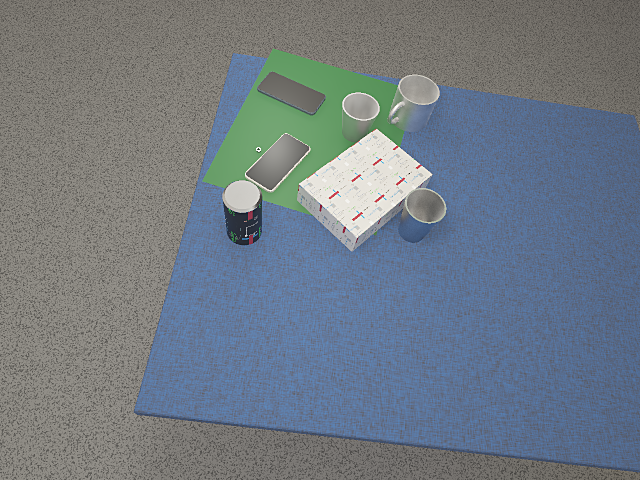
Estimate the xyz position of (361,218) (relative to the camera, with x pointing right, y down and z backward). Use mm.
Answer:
(77, -40, -862)

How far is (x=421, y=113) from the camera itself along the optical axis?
1010 millimetres

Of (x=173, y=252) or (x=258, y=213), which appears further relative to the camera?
(x=173, y=252)

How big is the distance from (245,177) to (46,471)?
0.923 meters

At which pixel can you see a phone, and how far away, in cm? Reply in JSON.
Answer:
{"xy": [291, 93], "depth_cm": 106.5}

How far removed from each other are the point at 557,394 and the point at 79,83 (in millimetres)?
1896

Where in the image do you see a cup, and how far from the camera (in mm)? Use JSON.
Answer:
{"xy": [423, 210], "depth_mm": 908}

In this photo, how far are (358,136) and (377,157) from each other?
0.307 feet

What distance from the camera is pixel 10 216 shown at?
151.0 cm

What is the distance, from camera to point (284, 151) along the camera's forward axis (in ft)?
3.217

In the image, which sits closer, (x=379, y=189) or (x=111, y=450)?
(x=379, y=189)

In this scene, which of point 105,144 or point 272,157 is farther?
point 105,144

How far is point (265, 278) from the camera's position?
2.770 ft

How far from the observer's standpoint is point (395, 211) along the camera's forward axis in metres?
0.921

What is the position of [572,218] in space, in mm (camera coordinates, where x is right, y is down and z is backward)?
(535, -46, -990)

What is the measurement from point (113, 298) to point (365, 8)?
5.747 ft

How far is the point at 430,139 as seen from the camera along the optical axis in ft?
3.461

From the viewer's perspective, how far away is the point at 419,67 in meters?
2.083

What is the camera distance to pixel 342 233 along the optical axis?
87.4 cm
